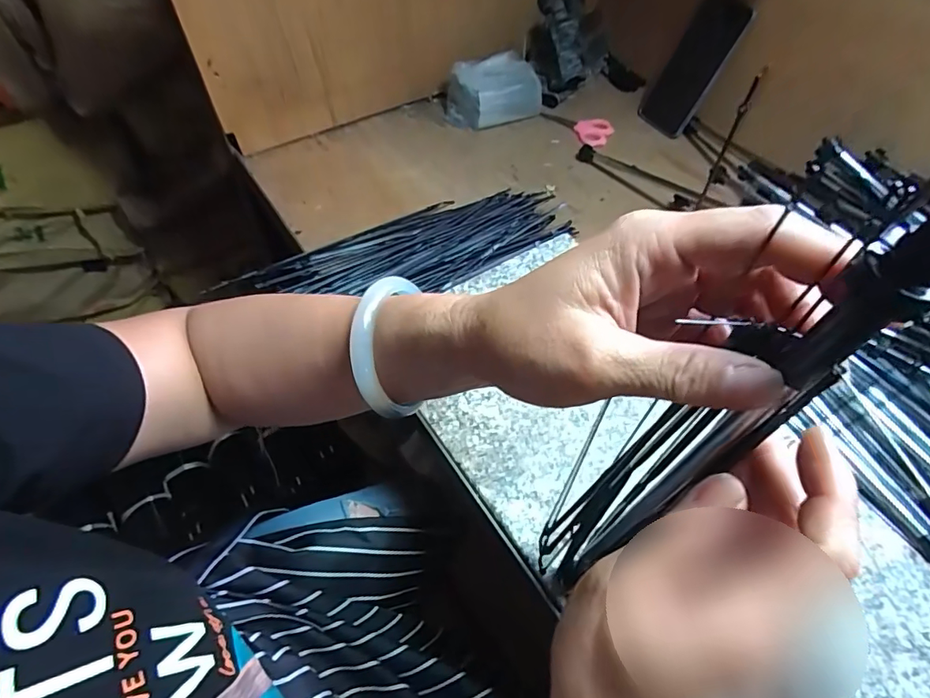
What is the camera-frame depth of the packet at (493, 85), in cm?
67.9
